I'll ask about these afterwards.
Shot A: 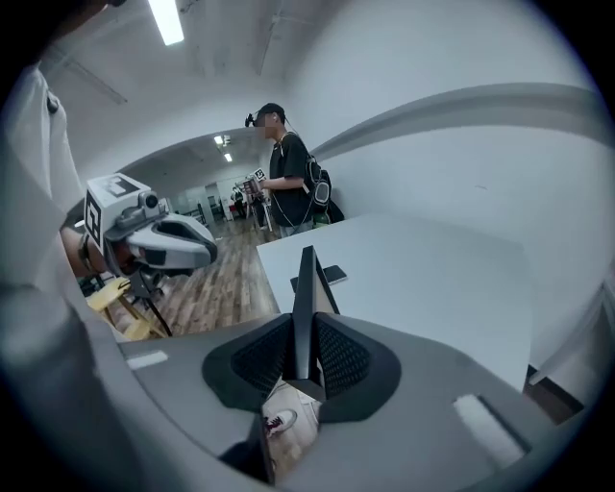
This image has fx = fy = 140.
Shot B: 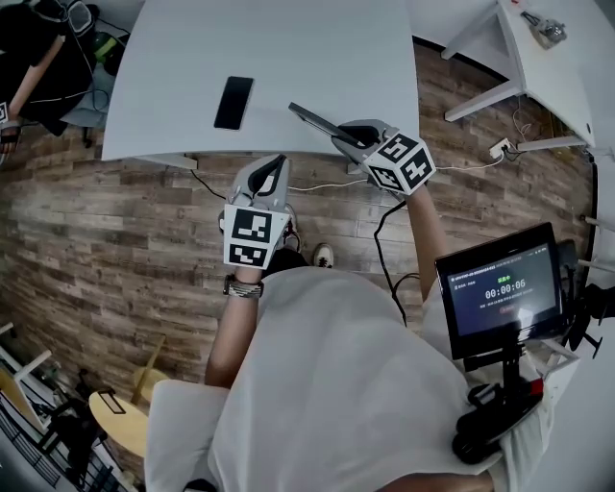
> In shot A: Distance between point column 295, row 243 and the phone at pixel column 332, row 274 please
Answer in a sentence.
The actual distance between point column 295, row 243 and the phone at pixel column 332, row 274 is close to 13.7 inches.
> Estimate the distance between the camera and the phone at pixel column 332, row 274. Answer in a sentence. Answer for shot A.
Measured from the camera, the phone at pixel column 332, row 274 is 17.6 inches away.
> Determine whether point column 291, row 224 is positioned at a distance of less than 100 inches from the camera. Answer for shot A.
Yes.
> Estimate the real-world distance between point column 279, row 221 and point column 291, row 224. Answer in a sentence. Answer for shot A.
The vector from point column 279, row 221 to point column 291, row 224 has a length of 4.4 inches.
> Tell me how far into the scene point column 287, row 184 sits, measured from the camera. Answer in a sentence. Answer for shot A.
The scene depth at point column 287, row 184 is 35.8 inches.
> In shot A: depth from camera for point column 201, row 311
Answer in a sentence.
From where the picture was taken, point column 201, row 311 is about 52.5 inches away.
